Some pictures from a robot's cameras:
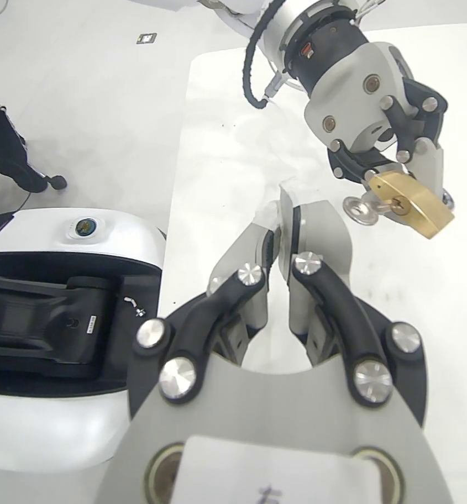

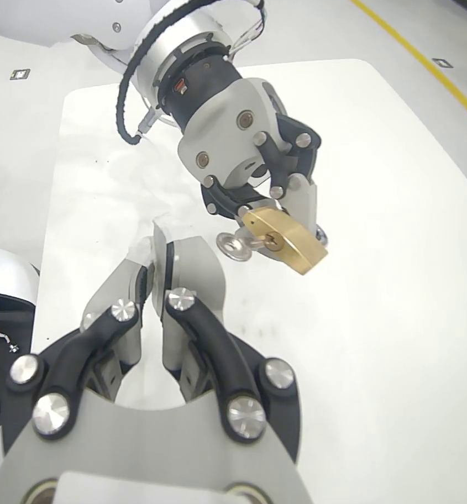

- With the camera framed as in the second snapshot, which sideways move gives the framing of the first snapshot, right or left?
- Left.
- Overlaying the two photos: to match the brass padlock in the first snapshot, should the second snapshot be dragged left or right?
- Right.
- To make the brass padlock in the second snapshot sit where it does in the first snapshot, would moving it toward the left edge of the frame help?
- No.
